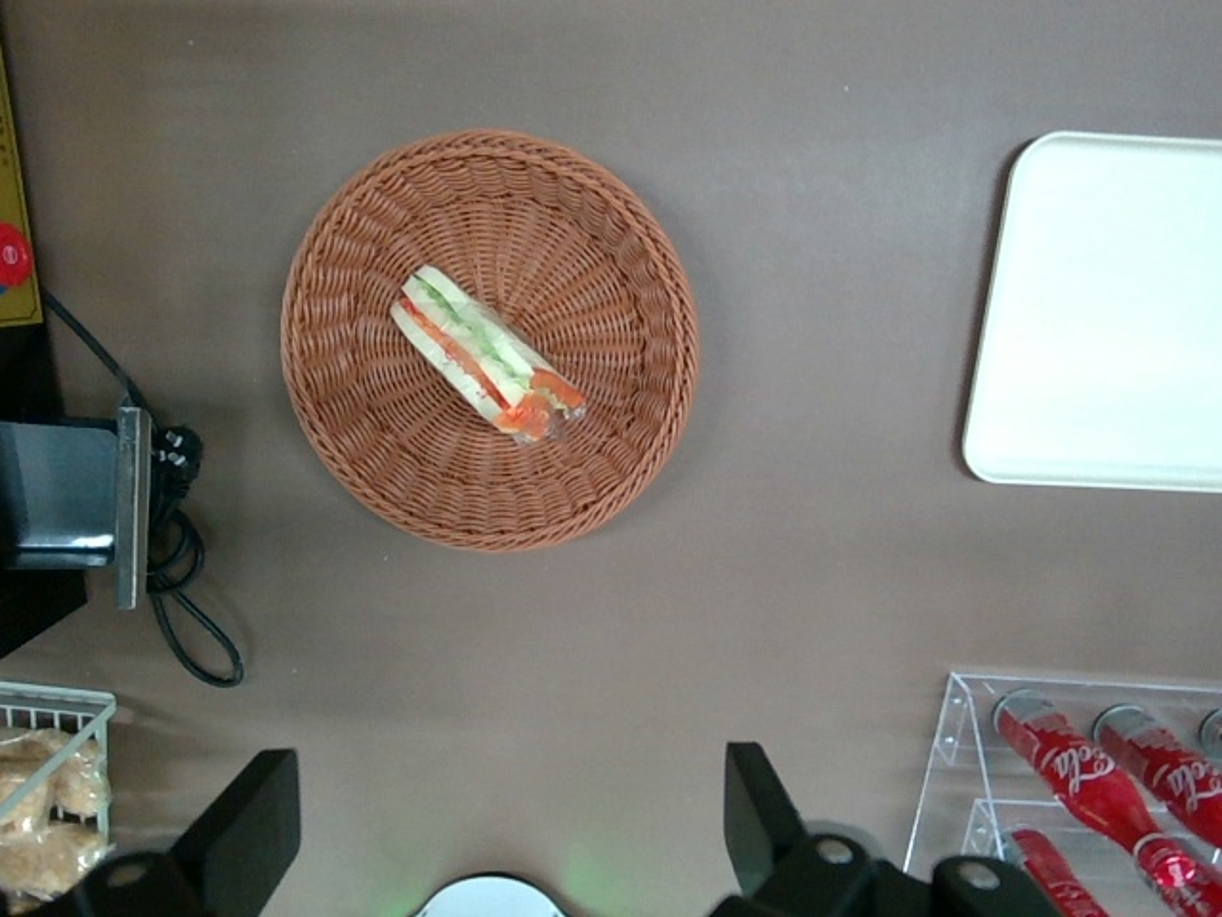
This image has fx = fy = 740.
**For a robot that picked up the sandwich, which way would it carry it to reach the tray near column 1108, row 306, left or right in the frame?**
Right

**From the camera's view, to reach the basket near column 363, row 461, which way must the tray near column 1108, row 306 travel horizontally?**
Left

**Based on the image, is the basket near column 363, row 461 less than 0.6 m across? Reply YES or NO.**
YES

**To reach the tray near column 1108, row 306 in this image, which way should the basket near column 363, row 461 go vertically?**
Up

